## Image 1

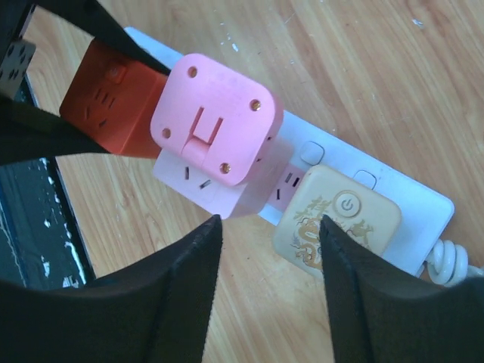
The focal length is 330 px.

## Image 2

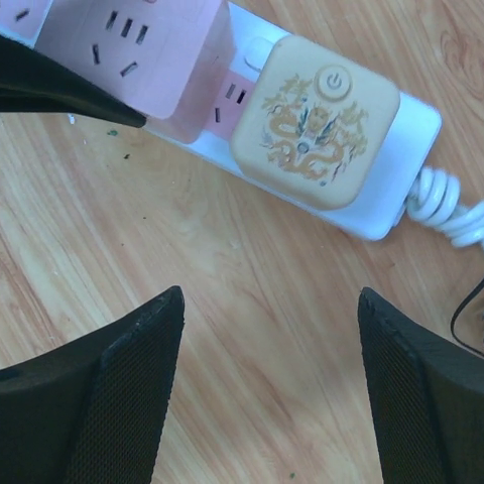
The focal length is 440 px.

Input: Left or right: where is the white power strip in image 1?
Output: right
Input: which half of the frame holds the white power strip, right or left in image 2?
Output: right
